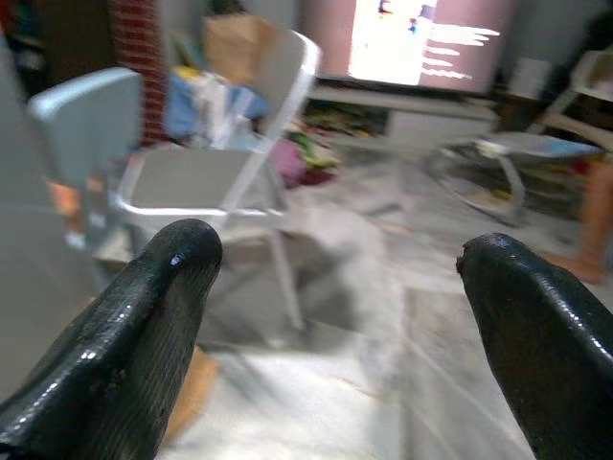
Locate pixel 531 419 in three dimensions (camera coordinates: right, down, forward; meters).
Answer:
(0.045, 0.038, 0.076)

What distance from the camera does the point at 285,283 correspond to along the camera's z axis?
3.193 feet

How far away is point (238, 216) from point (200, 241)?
77.3 cm

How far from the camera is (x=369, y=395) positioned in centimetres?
94.3

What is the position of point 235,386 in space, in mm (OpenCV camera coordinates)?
(-170, 382, 924)

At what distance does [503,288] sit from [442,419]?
3.215ft

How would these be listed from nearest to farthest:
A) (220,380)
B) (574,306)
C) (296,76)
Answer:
(574,306) < (296,76) < (220,380)

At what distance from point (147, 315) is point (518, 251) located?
75mm

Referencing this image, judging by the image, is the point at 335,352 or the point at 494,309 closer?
the point at 494,309

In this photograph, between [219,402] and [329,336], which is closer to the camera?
[219,402]

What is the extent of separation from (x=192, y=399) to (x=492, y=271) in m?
0.925

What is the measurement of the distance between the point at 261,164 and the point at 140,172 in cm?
35.7

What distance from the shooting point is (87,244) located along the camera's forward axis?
0.879m

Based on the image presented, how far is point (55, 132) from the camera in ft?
2.276

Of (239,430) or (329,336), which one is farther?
(329,336)

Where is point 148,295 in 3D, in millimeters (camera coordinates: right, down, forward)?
(-27, 12, 67)

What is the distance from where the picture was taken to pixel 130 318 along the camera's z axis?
0.204 ft

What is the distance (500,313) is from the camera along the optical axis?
8.3cm

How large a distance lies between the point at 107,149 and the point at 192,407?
2.032ft

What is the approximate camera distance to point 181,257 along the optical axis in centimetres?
7.8

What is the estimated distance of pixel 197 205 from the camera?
2.792 ft

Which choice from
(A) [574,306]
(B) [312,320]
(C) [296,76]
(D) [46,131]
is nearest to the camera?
(A) [574,306]

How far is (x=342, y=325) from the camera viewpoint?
111.5 centimetres
